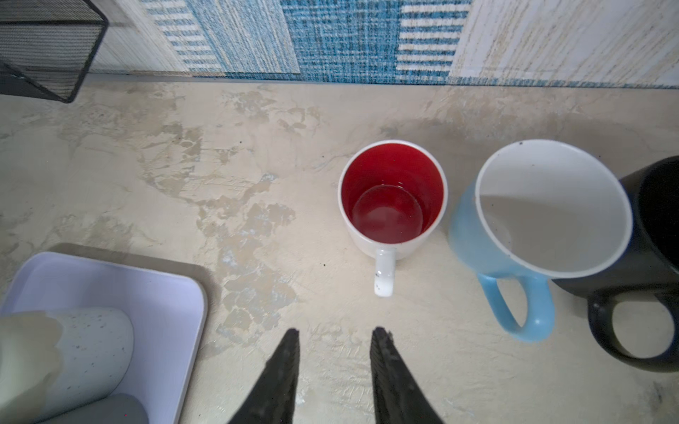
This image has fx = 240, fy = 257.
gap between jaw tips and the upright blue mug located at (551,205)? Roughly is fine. About 20 centimetres straight-line.
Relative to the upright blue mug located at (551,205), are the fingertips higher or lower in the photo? In the photo, the fingertips appear lower than the upright blue mug located at (551,205).
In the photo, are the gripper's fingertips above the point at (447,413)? Yes.
